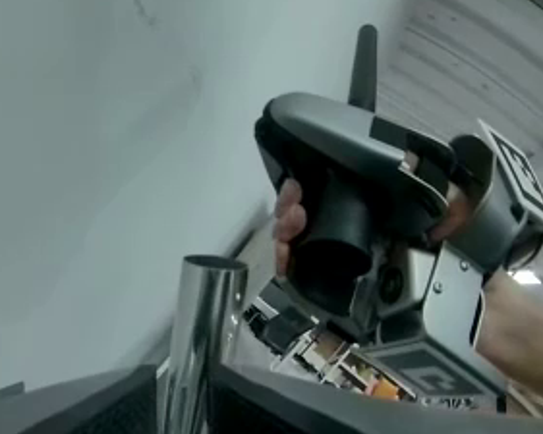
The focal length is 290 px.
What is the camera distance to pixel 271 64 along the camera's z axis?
0.456 metres

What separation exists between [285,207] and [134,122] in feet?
0.620

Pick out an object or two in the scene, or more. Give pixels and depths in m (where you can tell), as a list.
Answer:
- chrome vacuum wand [192,377]
- nozzle [354,195]: 0.165 m

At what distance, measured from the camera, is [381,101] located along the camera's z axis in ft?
8.573

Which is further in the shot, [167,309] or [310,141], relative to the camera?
[167,309]

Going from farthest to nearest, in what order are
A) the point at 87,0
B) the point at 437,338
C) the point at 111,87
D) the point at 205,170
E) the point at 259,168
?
1. the point at 259,168
2. the point at 205,170
3. the point at 111,87
4. the point at 87,0
5. the point at 437,338

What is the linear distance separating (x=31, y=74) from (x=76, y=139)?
0.076 m

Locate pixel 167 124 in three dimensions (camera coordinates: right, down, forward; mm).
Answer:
(-116, -110, 315)

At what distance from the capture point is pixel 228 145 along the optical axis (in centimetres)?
50.0

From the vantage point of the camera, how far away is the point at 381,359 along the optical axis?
0.519ft

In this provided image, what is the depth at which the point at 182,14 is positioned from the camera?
233 millimetres

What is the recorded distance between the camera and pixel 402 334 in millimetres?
134

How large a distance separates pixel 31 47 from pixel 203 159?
12.62 inches

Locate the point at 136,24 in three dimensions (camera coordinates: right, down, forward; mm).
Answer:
(-100, -160, 195)

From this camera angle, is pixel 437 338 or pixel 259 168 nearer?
pixel 437 338

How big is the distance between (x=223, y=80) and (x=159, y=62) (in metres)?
0.128

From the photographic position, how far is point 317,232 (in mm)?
159

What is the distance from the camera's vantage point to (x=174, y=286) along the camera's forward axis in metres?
0.742
